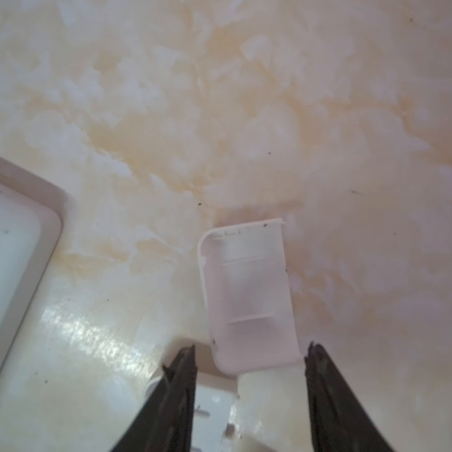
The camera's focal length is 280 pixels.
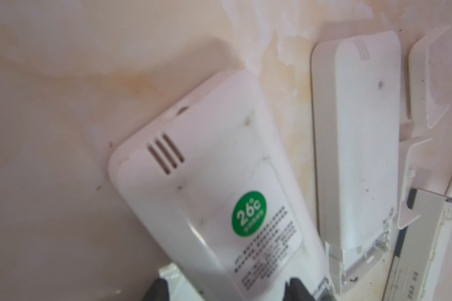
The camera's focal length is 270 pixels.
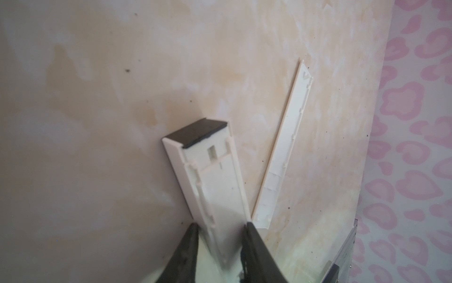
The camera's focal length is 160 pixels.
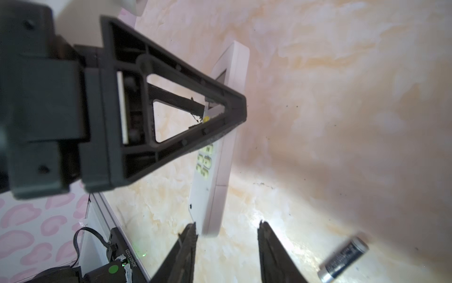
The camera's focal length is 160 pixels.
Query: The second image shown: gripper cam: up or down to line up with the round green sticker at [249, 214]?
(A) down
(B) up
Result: (B) up
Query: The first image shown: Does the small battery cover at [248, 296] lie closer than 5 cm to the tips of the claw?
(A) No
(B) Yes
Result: (B) Yes
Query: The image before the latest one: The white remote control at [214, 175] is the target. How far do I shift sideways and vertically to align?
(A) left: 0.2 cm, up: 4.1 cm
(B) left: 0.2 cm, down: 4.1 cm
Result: (A) left: 0.2 cm, up: 4.1 cm
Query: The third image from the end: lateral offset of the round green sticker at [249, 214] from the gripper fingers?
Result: right: 0.9 cm
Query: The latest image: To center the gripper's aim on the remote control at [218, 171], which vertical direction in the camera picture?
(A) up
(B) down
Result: (A) up
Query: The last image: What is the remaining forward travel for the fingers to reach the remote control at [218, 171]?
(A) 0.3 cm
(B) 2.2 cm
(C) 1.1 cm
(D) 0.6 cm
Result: (B) 2.2 cm
